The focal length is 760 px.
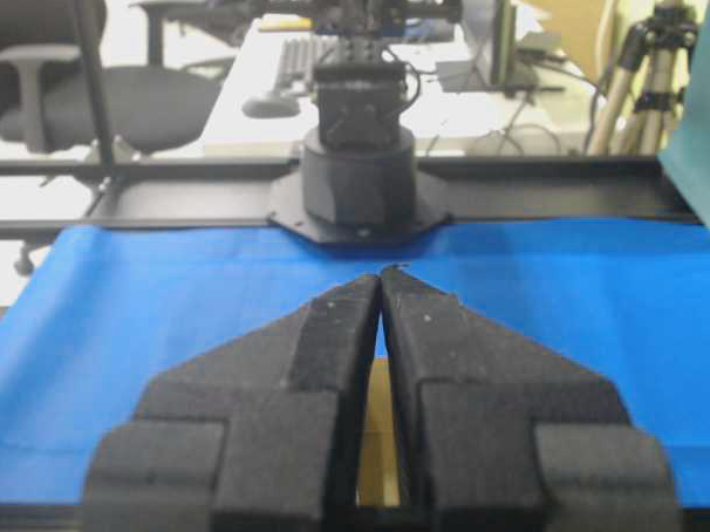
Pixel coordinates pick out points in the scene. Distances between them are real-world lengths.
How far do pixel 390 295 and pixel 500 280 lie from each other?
1.791 feet

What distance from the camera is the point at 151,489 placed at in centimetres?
7.9

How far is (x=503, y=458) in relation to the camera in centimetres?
7.9

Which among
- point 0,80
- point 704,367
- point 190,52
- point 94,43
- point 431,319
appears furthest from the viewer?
point 190,52

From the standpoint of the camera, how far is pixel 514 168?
87.1cm

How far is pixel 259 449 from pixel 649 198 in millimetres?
814

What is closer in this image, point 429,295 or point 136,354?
point 429,295

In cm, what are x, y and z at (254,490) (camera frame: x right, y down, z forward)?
(-1.0, 2.3, 7.9)

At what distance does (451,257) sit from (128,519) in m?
0.633

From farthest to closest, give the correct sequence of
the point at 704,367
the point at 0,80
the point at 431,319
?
1. the point at 0,80
2. the point at 704,367
3. the point at 431,319

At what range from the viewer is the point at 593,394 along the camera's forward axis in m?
0.088

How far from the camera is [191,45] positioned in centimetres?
219.2

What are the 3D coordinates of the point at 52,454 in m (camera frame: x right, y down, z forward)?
(-0.206, 0.128, 0.516)

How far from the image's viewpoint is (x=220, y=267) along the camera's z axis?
0.721 metres

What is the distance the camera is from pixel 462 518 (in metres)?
0.079

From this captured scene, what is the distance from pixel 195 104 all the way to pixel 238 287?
3.707 feet

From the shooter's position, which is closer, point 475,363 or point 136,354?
point 475,363

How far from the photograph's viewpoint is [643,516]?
7.8 centimetres

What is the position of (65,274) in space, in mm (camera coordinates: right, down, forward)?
(-270, 8, 709)

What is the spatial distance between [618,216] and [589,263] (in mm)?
114

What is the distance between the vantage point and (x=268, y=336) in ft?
0.354

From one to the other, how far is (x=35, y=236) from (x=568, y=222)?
0.545 m

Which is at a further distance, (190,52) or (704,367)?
(190,52)
